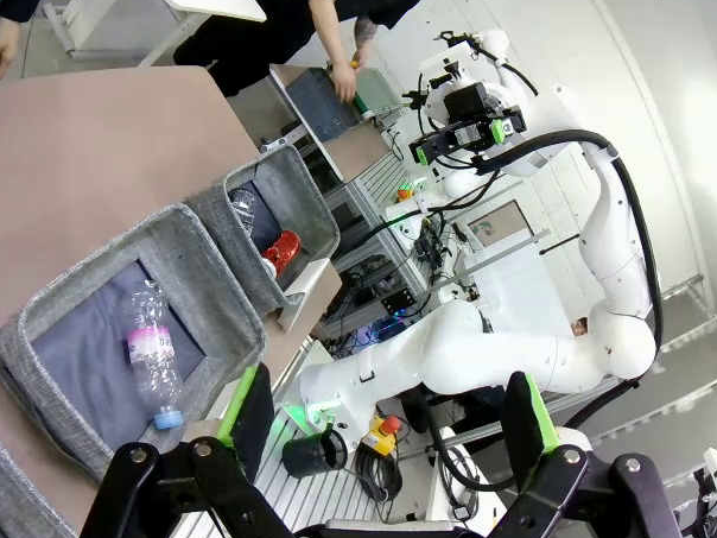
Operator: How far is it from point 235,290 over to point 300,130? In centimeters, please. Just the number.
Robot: 141.8
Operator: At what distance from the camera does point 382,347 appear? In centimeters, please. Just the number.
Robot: 85.0
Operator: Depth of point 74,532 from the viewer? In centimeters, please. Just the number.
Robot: 23.9
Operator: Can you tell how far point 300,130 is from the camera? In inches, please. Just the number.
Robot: 70.8
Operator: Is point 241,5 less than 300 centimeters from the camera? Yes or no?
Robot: yes
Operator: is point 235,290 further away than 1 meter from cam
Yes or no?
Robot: no
